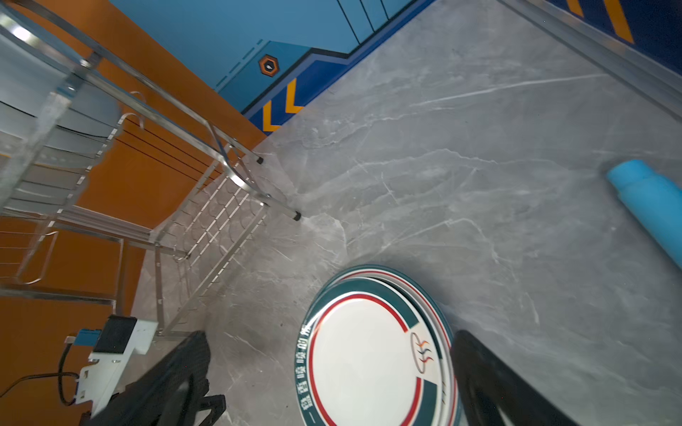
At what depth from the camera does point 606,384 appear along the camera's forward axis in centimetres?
19.6

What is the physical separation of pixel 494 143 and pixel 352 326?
29.2cm

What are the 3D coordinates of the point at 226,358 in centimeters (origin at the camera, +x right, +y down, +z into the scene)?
(-19.2, 25.8, 43.4)

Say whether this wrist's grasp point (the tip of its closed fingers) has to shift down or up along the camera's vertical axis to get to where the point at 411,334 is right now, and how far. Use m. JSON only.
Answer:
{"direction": "down", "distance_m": 0.081}

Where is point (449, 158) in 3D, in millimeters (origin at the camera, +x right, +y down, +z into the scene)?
(166, -64, 341)

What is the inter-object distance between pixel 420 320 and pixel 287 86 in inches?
21.57

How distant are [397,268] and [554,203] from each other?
184 mm

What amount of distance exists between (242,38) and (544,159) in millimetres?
551

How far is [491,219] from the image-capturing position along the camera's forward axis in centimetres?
28.4

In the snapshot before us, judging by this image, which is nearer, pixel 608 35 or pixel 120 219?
pixel 608 35

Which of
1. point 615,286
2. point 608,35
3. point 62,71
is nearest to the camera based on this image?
point 615,286

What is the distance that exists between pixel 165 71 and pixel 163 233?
1.151ft

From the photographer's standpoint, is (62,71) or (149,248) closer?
(62,71)

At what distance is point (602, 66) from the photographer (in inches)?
11.01

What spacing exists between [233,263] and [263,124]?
1.147ft

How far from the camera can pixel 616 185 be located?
0.224 meters

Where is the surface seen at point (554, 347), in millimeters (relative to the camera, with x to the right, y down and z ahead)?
(203, 121, 218)

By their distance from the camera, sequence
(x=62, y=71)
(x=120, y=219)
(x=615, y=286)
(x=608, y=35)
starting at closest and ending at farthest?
(x=615, y=286) < (x=62, y=71) < (x=608, y=35) < (x=120, y=219)

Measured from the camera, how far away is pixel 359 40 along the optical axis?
0.537 meters

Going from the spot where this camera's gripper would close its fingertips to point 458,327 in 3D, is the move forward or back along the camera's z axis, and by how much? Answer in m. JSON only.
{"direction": "forward", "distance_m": 0.169}

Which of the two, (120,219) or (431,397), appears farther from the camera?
(120,219)

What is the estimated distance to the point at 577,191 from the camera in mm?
250

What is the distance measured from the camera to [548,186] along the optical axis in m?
0.265

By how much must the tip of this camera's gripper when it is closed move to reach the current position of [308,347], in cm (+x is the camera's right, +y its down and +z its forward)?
(-3.1, 12.6, 22.6)

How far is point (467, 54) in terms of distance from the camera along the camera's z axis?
0.388 m

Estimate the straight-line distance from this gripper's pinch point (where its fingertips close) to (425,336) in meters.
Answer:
0.197

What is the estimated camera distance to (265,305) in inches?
16.92
